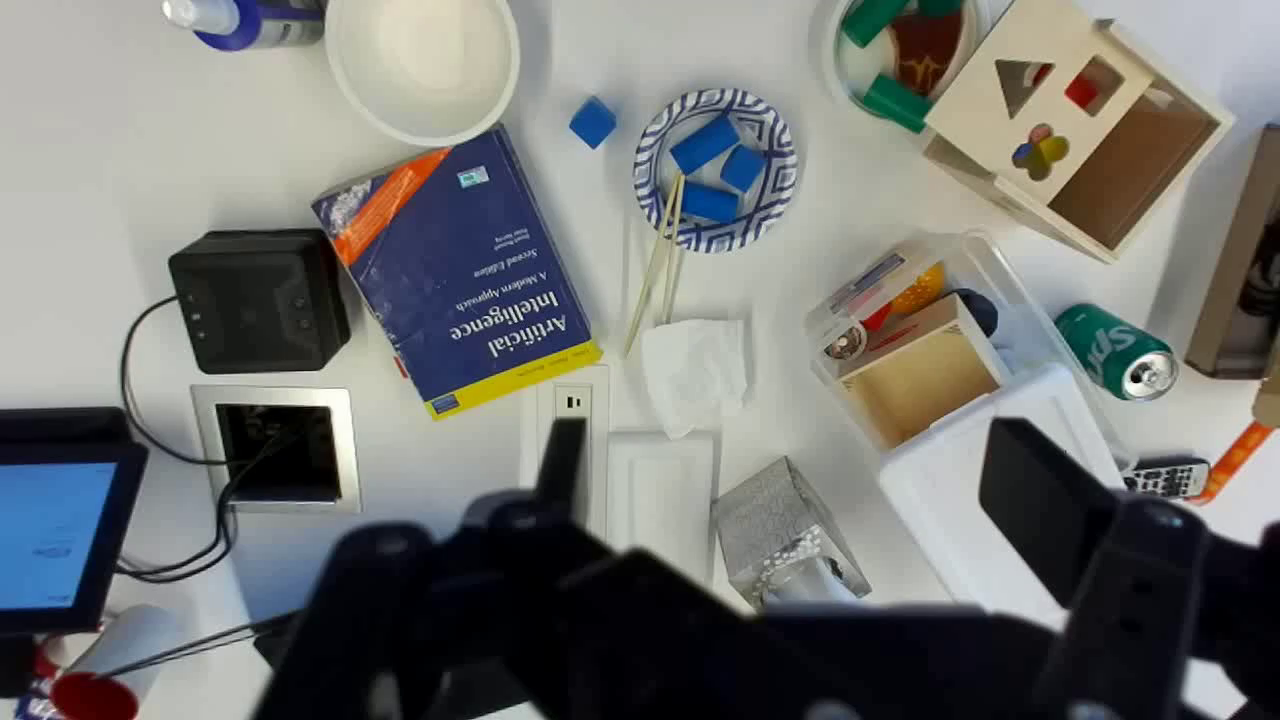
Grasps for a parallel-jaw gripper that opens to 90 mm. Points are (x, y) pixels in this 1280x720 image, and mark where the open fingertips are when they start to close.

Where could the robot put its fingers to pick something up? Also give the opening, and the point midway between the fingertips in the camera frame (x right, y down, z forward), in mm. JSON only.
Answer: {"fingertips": [[570, 98], [615, 140]], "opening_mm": 53, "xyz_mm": [-47, -215, 652]}

